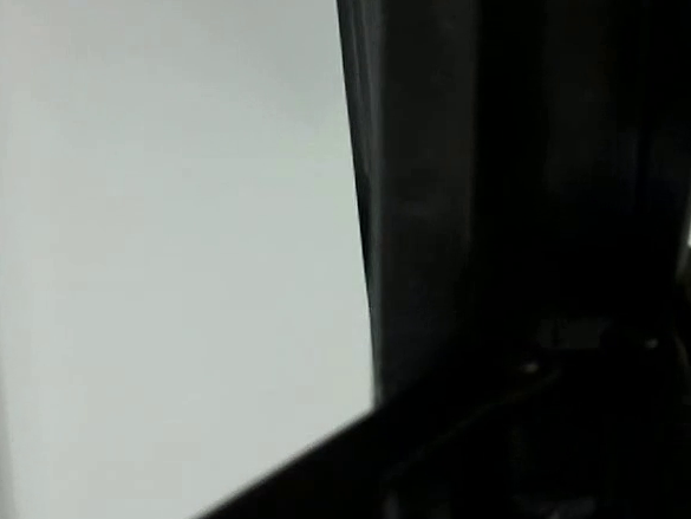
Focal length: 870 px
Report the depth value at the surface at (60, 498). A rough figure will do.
699 millimeters.

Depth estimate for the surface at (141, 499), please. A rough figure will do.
705 millimeters.

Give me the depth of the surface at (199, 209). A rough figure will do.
657 millimeters.

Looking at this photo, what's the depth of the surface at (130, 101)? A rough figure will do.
635 millimeters.

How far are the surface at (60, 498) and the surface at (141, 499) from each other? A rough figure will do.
56 millimeters.

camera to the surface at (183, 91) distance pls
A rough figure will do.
636 millimeters.

